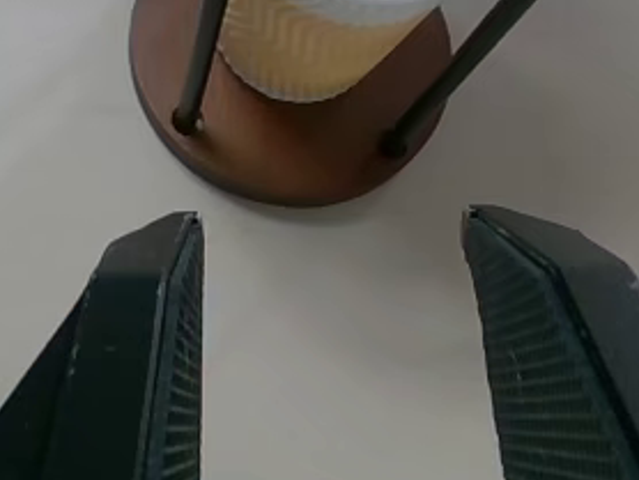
Under 20 inches from the camera, the spot at pixel column 70, row 127? -> yep
Distance of the spot at pixel column 162, row 161 from the lens? -> 10 inches, roughly.
What is the distance between the camera and the spot at pixel column 168, row 99? -> Close to 10 inches.
